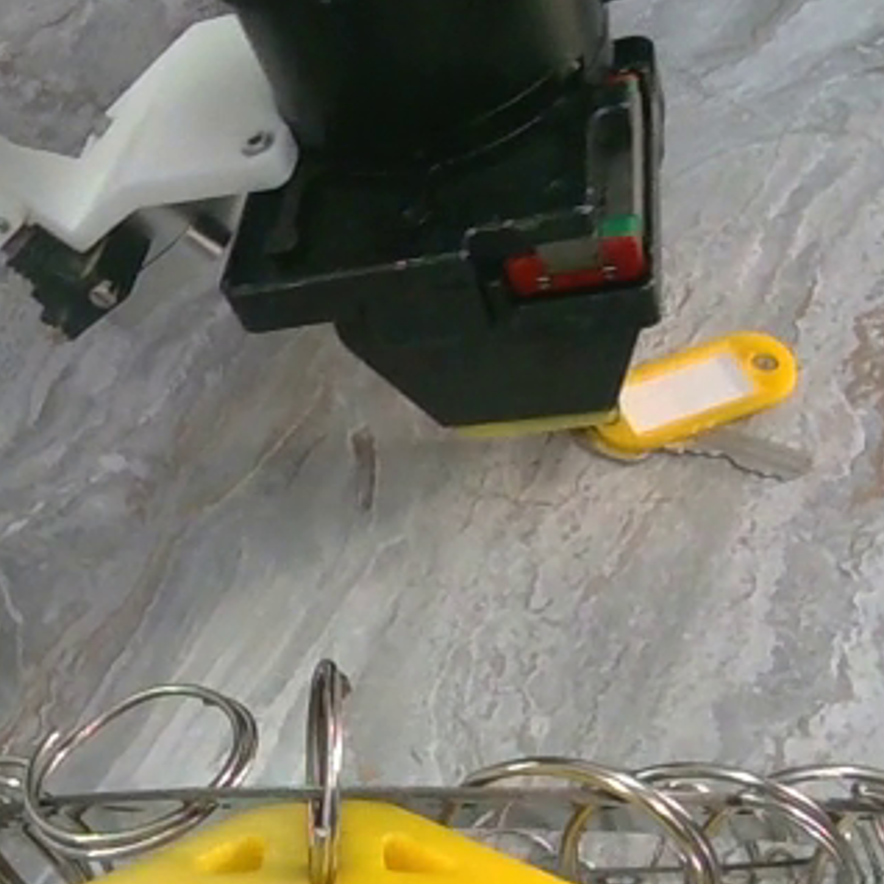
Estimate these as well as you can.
The length of the yellow key tag is about 0.05 m.
The camera sees the yellow key tag at a depth of 0.25 m.
